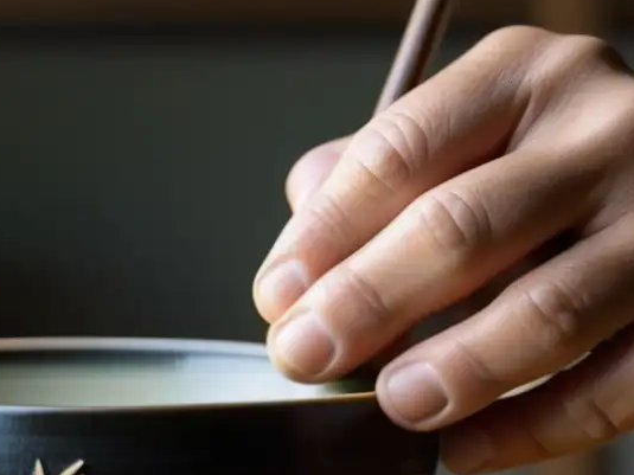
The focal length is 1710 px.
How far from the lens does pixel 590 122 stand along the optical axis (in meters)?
0.60

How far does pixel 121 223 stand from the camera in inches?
105

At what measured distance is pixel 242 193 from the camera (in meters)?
2.66

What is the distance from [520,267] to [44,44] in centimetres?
193

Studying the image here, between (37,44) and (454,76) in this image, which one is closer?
(454,76)

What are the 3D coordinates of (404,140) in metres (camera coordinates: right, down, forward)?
(0.03, -0.03, 0.60)

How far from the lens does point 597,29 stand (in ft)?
7.87

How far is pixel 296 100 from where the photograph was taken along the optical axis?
2.65m

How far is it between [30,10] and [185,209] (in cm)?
38

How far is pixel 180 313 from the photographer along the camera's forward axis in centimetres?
267

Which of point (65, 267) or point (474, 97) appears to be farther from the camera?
point (65, 267)

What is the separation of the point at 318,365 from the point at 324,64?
2096 millimetres

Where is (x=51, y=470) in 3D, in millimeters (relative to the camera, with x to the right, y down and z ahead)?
(-79, 70, 505)

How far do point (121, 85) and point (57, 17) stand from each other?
0.48 ft

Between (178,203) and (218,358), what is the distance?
6.50 feet

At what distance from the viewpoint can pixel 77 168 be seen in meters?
2.65

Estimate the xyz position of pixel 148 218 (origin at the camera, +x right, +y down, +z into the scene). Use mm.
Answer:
(-262, -30, 2660)

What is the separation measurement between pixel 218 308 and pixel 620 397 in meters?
2.08

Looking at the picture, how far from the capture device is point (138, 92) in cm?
264

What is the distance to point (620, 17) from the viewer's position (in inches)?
104

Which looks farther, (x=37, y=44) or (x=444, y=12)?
(x=37, y=44)
